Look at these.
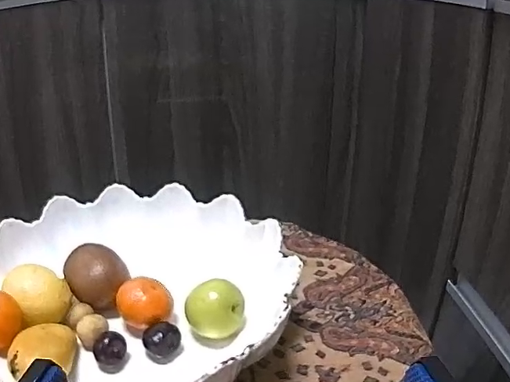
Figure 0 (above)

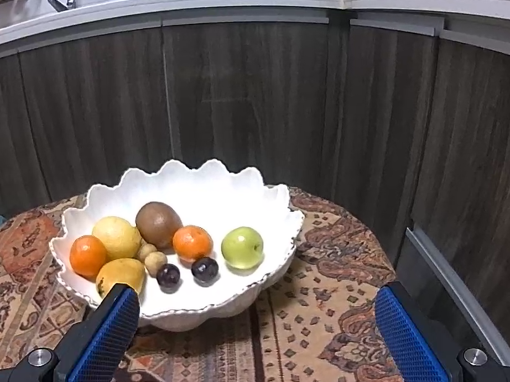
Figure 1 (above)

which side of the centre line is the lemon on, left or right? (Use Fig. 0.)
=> left
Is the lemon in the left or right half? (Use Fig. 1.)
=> left
